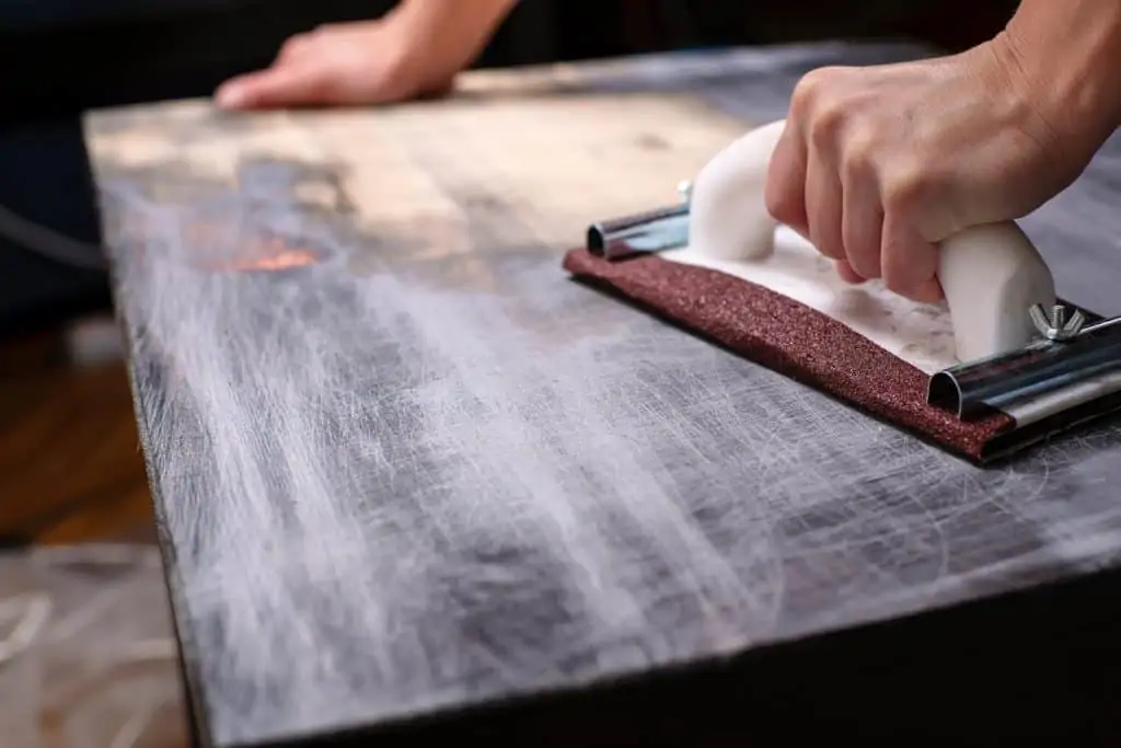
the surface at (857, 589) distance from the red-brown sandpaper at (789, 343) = 16.4 cm.
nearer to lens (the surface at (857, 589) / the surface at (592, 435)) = The surface at (857, 589).
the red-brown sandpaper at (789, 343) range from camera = 77.3 cm.
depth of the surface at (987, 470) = 69.4 cm.
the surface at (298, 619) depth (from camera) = 62.6 cm.
